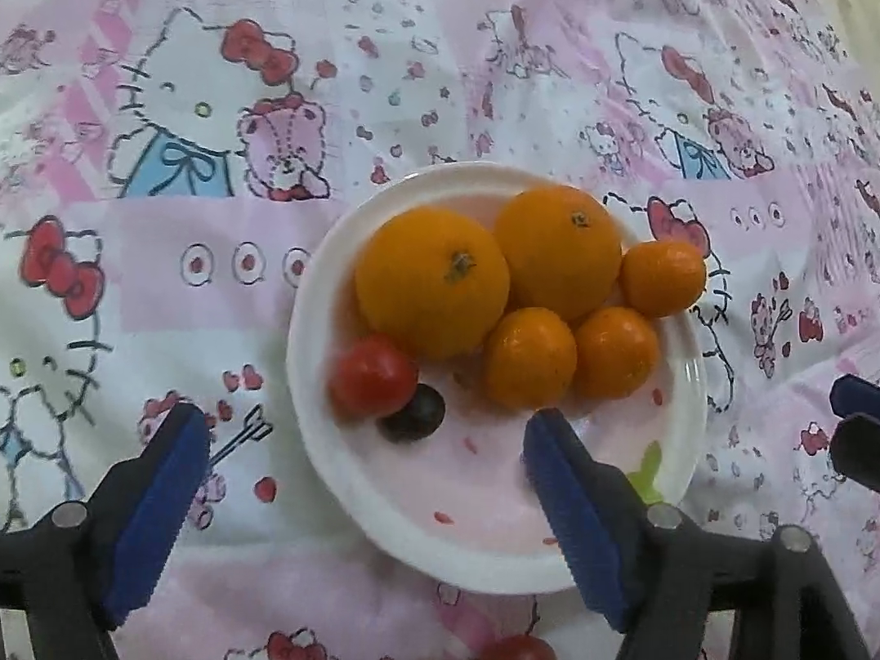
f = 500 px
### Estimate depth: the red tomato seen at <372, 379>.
Its depth is about 6.9 in.

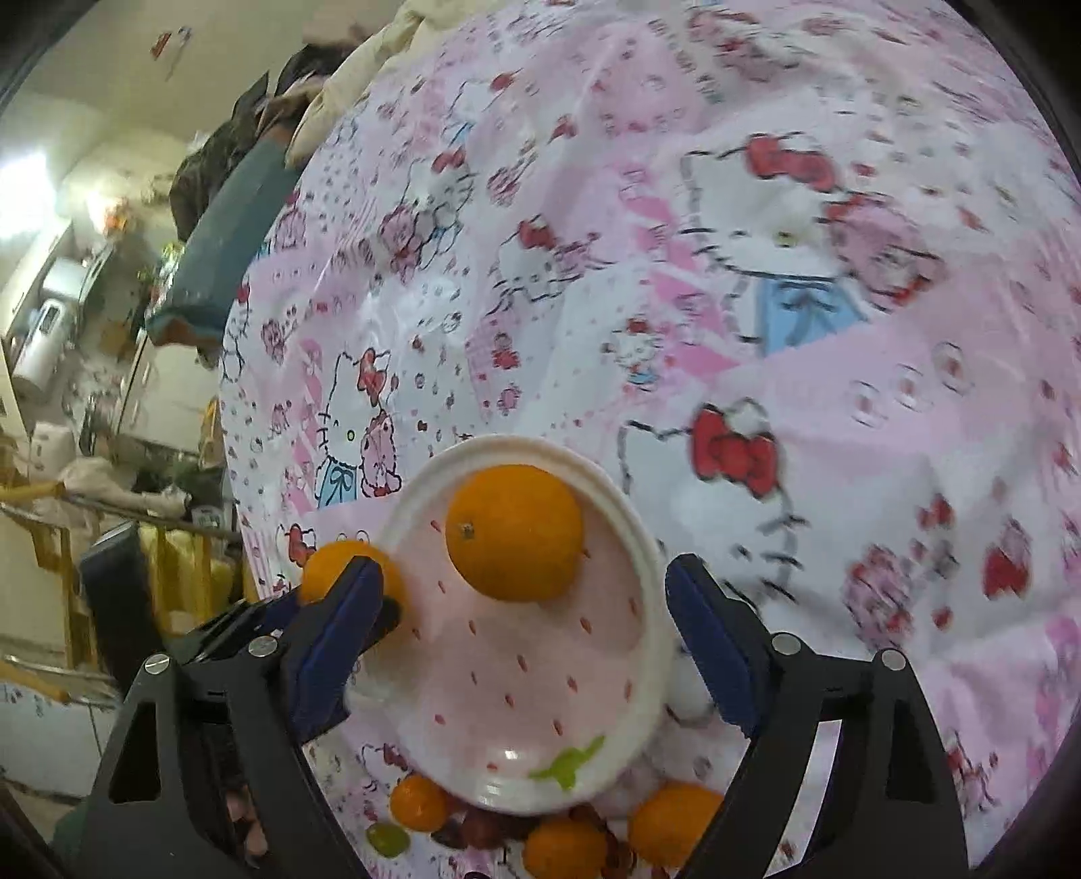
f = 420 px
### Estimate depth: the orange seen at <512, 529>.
Its depth is about 6.6 in.

